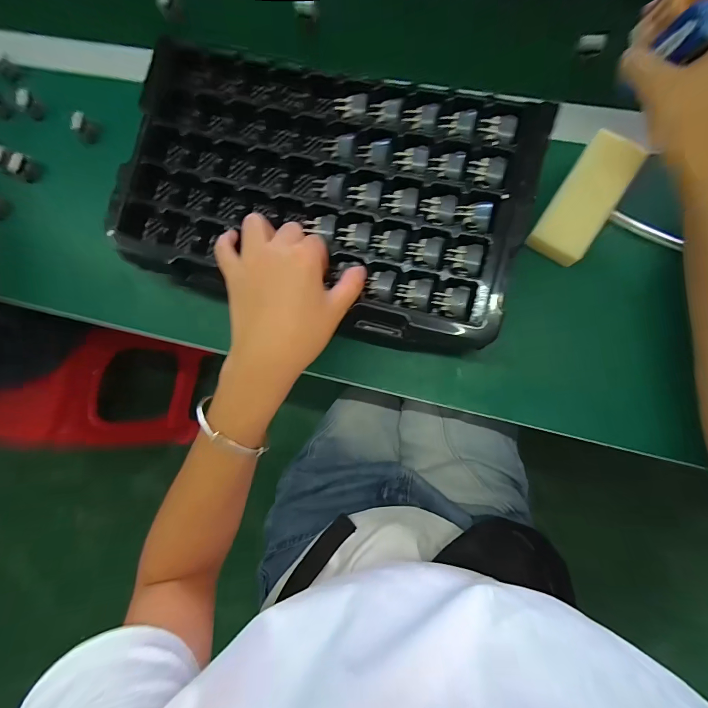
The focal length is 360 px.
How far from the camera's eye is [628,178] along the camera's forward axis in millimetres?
328

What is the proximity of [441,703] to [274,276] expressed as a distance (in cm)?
27.0

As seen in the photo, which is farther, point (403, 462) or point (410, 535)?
point (403, 462)

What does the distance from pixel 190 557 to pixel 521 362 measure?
368 mm

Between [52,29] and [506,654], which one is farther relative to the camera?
[52,29]

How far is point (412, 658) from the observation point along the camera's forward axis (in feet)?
0.69

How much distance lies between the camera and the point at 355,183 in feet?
1.07

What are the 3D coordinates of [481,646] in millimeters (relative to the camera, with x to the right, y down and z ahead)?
(79, 180, 220)

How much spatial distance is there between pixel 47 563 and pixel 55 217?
1.22m

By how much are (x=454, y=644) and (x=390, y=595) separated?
53 mm

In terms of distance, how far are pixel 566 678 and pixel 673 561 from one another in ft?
1.28

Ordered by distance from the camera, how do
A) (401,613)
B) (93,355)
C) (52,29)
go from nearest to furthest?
(401,613)
(52,29)
(93,355)

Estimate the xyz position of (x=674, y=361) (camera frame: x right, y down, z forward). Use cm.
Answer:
(28.5, 0.7, 31.8)

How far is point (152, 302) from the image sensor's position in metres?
0.57

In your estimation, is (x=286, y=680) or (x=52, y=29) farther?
(x=52, y=29)

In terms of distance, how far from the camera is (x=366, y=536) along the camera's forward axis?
403 millimetres

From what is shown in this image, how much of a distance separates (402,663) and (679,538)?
451 mm

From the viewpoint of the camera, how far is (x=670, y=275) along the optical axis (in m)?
0.31

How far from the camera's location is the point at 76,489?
1.17 metres

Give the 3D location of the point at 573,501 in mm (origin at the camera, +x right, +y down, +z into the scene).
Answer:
(342, 229, 556)

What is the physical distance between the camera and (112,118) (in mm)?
458

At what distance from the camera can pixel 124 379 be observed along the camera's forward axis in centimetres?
104.6

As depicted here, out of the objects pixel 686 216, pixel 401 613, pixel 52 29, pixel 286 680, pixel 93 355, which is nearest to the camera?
pixel 286 680
